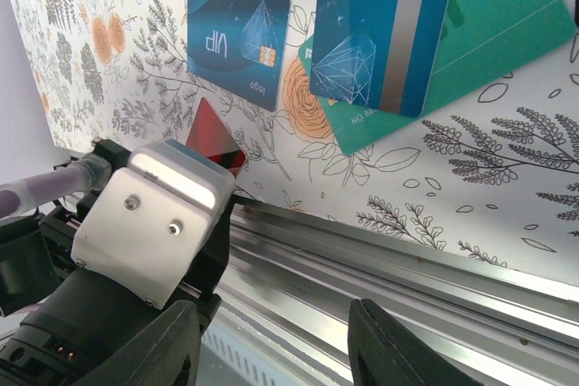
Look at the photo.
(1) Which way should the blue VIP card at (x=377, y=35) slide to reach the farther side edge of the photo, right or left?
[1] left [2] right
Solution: 1
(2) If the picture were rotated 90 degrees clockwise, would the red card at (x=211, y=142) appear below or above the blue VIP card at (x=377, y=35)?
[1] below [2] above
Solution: 2
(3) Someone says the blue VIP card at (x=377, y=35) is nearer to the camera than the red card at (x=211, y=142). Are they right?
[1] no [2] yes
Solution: 2
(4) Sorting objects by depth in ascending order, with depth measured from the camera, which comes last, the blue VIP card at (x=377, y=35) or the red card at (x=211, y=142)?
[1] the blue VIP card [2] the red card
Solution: 2
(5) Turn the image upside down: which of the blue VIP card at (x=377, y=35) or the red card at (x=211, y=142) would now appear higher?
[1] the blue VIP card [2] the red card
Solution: 2
